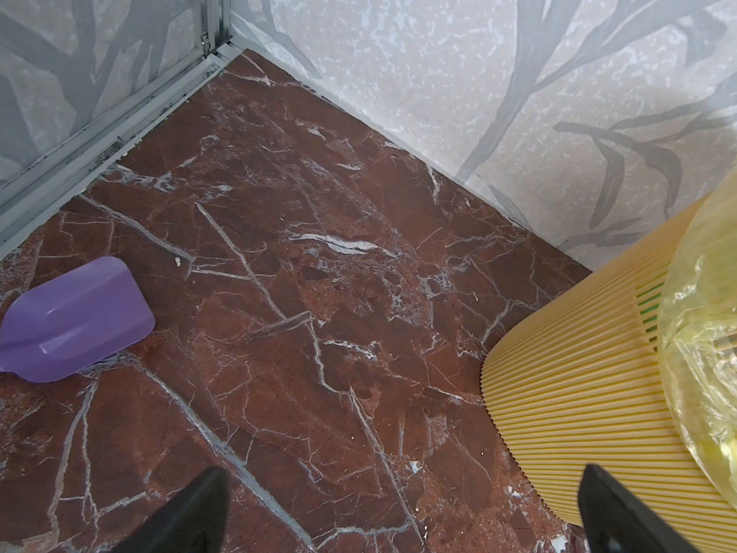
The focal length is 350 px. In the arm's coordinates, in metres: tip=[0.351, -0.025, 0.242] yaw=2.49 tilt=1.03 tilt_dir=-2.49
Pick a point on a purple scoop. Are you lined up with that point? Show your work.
Purple scoop: pixel (82, 316)
Spot straight below the gripper: (279, 497)
Gap right in the image ~ -0.160 m
Gap up in the image ~ 0.109 m
Image right, in the arm's axes = (cos(yaw), sin(yaw)) = (cos(2.49), sin(2.49)) = (-0.795, 0.606)
Image up, in the arm's axes = (-sin(yaw), cos(yaw)) = (-0.606, -0.795)
Move = gap right * image right + gap up * image up = -0.160 * (-0.795, 0.606) + 0.109 * (-0.606, -0.795) = (0.061, -0.184) m
Goal = tip + move = (0.351, -0.025) + (0.061, -0.184) = (0.412, -0.209) m
Distance to move = sqrt(0.061**2 + (-0.184)**2) = 0.194 m
Lined up (within 0.02 m)? 0.194 >= 0.02, so no
